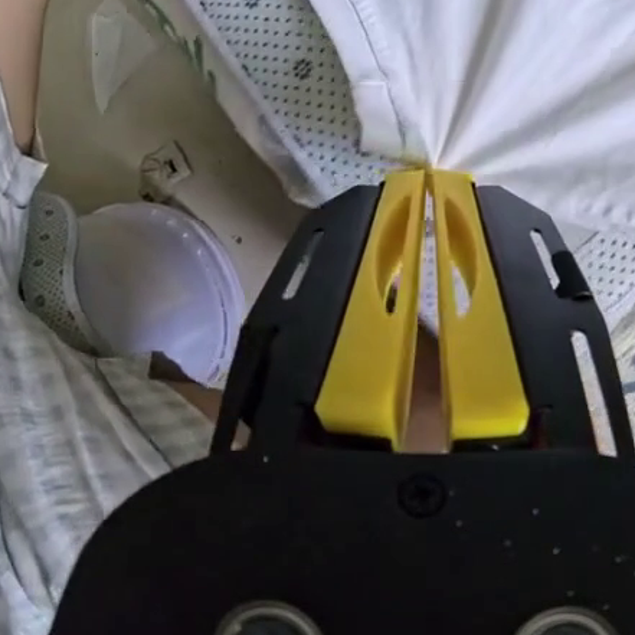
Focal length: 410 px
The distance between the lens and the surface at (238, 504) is 5.8 cm.
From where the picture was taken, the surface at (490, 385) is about 6.5 cm away.
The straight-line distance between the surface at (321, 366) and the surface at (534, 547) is 4.5 cm.
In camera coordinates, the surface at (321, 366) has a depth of 7.5 cm.
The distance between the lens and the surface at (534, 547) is 4.5 cm.
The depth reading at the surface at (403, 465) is 5.7 cm.
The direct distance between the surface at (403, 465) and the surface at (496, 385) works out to 2.2 cm.
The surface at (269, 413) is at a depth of 7.2 cm.
